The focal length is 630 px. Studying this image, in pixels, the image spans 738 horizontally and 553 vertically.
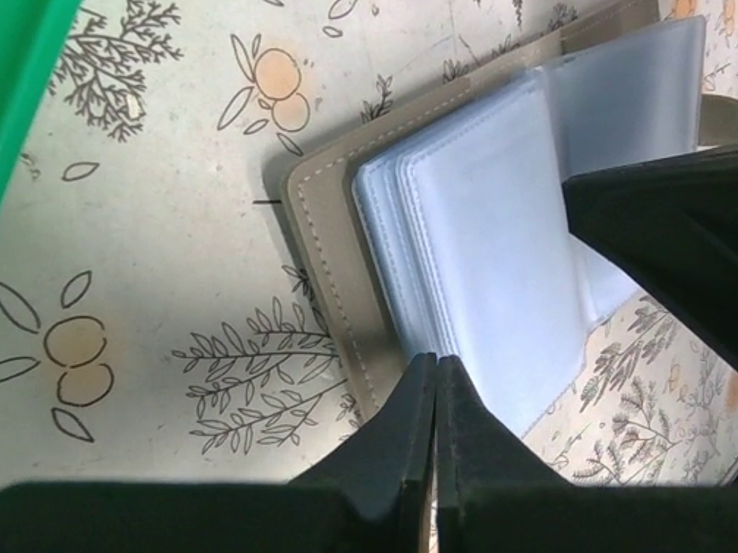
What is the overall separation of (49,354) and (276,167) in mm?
52

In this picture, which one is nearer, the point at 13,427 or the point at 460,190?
the point at 13,427

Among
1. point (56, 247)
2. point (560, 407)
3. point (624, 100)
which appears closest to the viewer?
point (56, 247)

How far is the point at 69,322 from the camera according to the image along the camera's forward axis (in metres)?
0.111

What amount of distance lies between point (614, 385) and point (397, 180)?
16.4 centimetres

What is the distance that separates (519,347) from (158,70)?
108 millimetres

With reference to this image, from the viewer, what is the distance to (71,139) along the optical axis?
106mm

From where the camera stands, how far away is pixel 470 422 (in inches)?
3.86

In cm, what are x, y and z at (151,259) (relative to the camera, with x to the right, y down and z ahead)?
(-3.8, -0.3, 11.8)

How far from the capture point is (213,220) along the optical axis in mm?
123

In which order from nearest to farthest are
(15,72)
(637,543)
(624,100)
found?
(637,543) → (15,72) → (624,100)

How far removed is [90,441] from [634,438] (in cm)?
23.4

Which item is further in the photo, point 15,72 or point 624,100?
point 624,100

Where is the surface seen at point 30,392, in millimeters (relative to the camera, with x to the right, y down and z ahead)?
(-55, 19, 109)

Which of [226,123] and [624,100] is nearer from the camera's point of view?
[226,123]

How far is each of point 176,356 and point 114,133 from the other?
0.137 ft

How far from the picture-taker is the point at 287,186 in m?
0.130

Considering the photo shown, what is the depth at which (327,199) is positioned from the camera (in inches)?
5.35

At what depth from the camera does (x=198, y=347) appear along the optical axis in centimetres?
12.7

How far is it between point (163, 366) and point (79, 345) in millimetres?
15

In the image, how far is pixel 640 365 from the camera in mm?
262

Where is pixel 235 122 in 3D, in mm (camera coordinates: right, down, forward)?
(-25, -29, 122)

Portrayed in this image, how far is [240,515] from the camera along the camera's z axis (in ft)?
0.108
